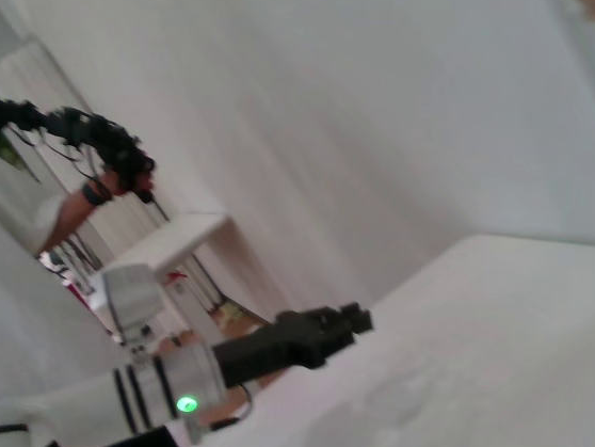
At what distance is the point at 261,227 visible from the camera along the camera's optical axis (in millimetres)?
1733

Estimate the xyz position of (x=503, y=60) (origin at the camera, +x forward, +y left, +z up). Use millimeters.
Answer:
(637, -202, 160)

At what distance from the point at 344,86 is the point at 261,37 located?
0.208m

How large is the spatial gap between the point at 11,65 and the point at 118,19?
2048mm

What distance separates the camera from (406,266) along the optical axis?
3.664ft

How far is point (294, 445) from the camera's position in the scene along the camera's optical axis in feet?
2.148

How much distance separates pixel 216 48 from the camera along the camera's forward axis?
1.234 m

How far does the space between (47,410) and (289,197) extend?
993mm

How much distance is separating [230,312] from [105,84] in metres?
1.384

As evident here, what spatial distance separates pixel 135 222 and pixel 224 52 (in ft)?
7.794

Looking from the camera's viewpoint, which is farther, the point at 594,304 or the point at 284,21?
the point at 284,21

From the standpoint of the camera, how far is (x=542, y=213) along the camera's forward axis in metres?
0.736

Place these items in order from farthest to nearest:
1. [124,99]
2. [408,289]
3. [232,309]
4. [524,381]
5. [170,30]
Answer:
[232,309] → [124,99] → [170,30] → [408,289] → [524,381]

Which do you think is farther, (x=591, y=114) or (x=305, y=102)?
(x=305, y=102)

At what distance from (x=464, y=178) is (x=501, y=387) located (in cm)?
32.4

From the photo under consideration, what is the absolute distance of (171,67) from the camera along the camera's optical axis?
1.538m

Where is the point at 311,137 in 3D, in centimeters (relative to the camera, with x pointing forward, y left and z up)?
(111.8, -2.5, 15.0)

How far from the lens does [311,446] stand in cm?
63.7

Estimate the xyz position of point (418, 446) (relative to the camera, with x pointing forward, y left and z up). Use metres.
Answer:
(0.553, -0.102, -0.188)

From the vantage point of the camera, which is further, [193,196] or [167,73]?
[193,196]

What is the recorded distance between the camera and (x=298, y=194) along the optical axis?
1.352m

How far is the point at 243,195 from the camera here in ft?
5.567

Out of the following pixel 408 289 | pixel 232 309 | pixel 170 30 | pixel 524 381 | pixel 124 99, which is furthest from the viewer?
pixel 232 309
